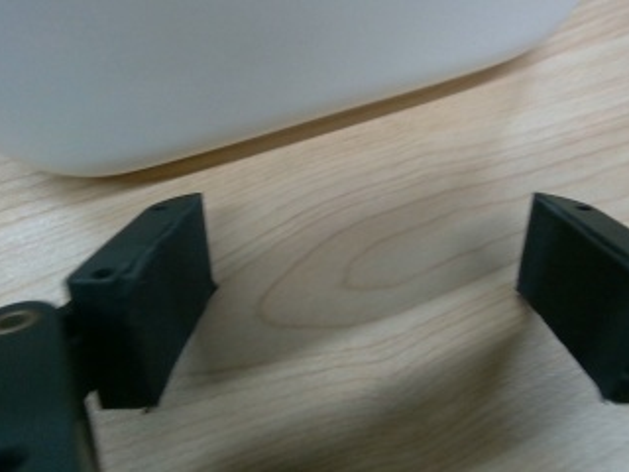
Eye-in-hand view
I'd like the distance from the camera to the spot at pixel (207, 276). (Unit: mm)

Roughly 103 mm

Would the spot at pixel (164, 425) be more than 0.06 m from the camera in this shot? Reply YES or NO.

YES

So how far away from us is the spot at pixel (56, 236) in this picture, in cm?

Roughly 12.0 cm

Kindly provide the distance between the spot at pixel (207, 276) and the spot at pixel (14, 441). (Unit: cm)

Roughly 5.6 cm

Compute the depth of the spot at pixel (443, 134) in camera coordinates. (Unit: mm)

Roughly 142 mm

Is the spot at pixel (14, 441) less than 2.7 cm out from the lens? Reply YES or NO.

NO

